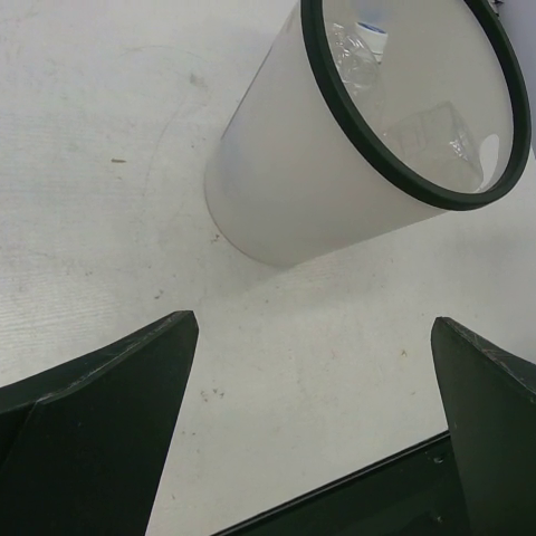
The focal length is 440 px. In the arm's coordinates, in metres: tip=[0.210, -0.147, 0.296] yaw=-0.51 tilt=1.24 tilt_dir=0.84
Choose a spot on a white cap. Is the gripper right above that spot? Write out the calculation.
White cap: at (375, 36)
Spot straight below the gripper: (146, 370)
Error right in the picture ~ 0.085 m
Error up in the picture ~ 0.224 m
Picture right, in the arm's axes = (cos(yaw), sin(yaw)) = (cos(-0.51), sin(-0.51)) = (0.873, -0.488)
Picture up, in the arm's axes = (-sin(yaw), cos(yaw)) = (0.488, 0.873)
Move = error right * picture right + error up * picture up = 0.085 * (0.873, -0.488) + 0.224 * (0.488, 0.873) = (0.184, 0.154) m
Goal = tip + move = (0.210, -0.147) + (0.184, 0.154) = (0.394, 0.007) m
Distance to move = sqrt(0.184**2 + 0.154**2) = 0.240 m
Lined up (within 0.02 m)? 0.240 >= 0.02, so no
